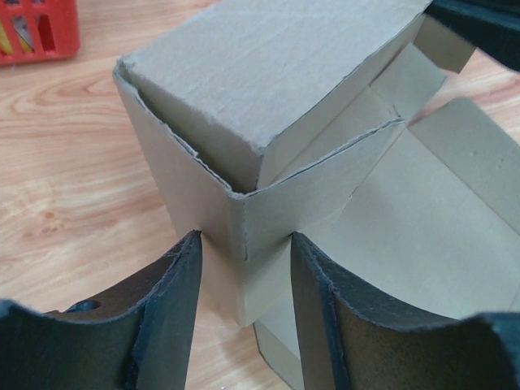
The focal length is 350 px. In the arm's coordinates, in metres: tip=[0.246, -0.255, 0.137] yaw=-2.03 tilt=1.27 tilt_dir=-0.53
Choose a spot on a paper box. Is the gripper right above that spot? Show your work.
Paper box: at (269, 113)
Going straight down, the gripper lands at: (245, 239)
Error right in the picture ~ -0.006 m (measured in the arm's xy plane; from this camera angle, the point appears right of the landing spot)
Error up in the picture ~ 0.024 m
Picture right, in the arm's axes = (cos(yaw), sin(yaw)) = (cos(-2.03), sin(-2.03)) = (-0.443, -0.896)
Picture up, in the arm's axes = (-sin(yaw), cos(yaw)) = (0.896, -0.443)
Move = error right * picture right + error up * picture up = -0.006 * (-0.443, -0.896) + 0.024 * (0.896, -0.443) = (0.024, -0.005) m
Target = tip + move = (0.246, -0.255) + (0.024, -0.005) = (0.270, -0.260) m
Length of the move = sqrt(0.024**2 + (-0.005)**2) = 0.025 m
Lined up (within 0.02 m)? 0.025 >= 0.02, so no
